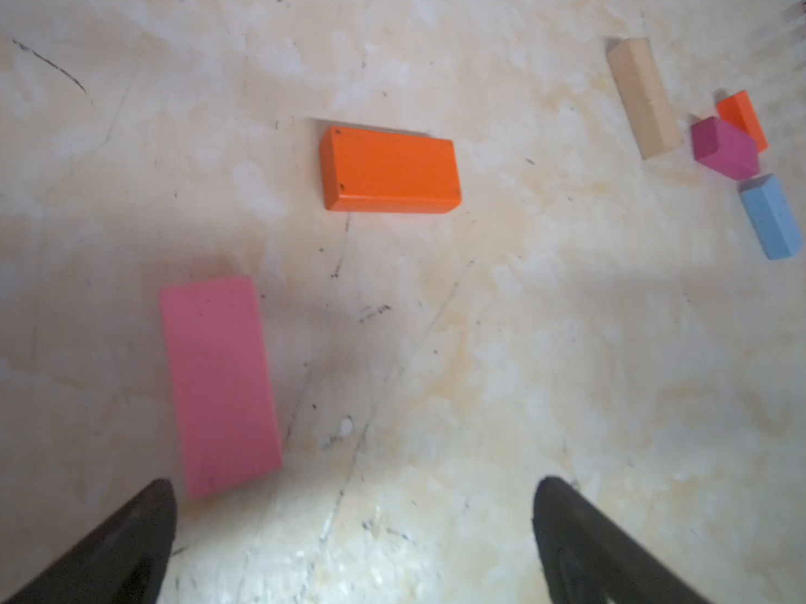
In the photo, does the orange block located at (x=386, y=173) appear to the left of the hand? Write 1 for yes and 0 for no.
0
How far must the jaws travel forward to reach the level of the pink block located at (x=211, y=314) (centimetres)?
About 4.1 cm.
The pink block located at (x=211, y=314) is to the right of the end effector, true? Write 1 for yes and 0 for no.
0
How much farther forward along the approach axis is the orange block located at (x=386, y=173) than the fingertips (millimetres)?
About 94 mm.
